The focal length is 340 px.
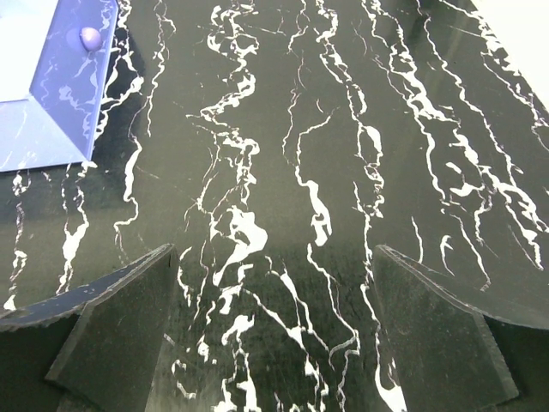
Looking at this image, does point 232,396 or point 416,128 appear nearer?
point 232,396

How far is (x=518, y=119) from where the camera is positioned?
0.28 meters

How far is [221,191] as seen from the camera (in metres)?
0.26

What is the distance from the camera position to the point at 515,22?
1.106 ft

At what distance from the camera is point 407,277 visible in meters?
0.11

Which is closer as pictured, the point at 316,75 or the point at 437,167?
the point at 437,167

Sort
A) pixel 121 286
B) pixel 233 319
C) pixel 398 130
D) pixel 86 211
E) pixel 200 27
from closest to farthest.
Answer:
pixel 121 286 < pixel 233 319 < pixel 86 211 < pixel 398 130 < pixel 200 27

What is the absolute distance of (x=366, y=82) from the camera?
0.998 feet

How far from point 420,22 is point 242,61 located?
190 mm

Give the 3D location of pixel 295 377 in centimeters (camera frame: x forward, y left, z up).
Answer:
(19.2, -1.0, -9.6)

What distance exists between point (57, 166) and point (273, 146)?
178 mm

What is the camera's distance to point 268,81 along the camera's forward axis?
0.31 metres

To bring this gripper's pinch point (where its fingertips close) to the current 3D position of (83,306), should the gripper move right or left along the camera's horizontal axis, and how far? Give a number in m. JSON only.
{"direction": "left", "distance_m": 0.046}

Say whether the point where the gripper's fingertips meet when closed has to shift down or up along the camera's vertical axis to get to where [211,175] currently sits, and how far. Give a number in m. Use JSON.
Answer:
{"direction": "up", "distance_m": 0.046}

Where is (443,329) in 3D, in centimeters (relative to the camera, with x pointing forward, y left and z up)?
(8.6, -4.3, -3.1)

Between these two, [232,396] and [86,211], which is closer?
[232,396]

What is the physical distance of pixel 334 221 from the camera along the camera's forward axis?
0.24 meters

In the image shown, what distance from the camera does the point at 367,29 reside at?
1.121 ft

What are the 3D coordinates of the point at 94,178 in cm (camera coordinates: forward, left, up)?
(26.6, 14.6, 2.5)

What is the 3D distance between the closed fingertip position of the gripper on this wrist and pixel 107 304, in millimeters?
76

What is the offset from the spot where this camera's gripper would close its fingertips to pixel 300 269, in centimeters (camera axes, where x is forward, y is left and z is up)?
(7.4, -1.7, -2.0)

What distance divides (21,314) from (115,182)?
20.5 centimetres

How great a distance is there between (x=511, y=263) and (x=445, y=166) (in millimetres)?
82

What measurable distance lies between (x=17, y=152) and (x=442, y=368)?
12.07 inches

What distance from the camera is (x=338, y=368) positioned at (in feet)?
0.63

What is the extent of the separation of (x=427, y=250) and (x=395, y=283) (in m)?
0.12

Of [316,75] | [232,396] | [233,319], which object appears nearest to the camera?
[232,396]
